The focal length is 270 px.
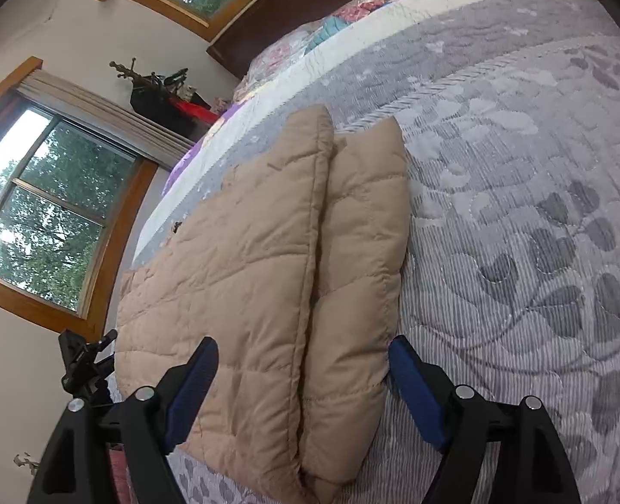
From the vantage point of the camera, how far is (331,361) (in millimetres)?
105

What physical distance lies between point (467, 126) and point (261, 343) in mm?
174

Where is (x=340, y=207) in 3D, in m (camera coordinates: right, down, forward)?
(0.016, -0.023, 0.135)

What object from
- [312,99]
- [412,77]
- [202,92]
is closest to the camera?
[412,77]

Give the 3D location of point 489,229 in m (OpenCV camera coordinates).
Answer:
(0.086, -0.012, 0.107)

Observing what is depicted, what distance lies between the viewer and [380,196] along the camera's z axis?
125mm

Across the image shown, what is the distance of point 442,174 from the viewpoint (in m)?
0.135

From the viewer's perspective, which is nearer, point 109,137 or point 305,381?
point 305,381

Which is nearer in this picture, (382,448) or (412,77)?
(382,448)

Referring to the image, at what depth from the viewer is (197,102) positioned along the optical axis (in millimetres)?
1972

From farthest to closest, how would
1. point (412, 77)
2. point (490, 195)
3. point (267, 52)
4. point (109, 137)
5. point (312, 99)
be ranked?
1. point (267, 52)
2. point (109, 137)
3. point (312, 99)
4. point (412, 77)
5. point (490, 195)

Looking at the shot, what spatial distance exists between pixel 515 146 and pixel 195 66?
284.6 cm

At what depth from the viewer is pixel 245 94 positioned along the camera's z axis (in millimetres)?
1782

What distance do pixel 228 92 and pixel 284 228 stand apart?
279.2 centimetres

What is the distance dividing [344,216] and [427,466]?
129 millimetres

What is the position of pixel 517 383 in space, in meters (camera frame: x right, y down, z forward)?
(0.085, 0.051, 0.073)

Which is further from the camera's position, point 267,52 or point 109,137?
point 267,52

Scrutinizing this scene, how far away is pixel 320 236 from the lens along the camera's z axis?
135 mm

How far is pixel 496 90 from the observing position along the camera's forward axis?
0.121m

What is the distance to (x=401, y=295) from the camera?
0.129 m

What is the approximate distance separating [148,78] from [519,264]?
2.545m

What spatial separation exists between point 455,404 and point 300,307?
0.250ft

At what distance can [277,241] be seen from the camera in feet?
0.437
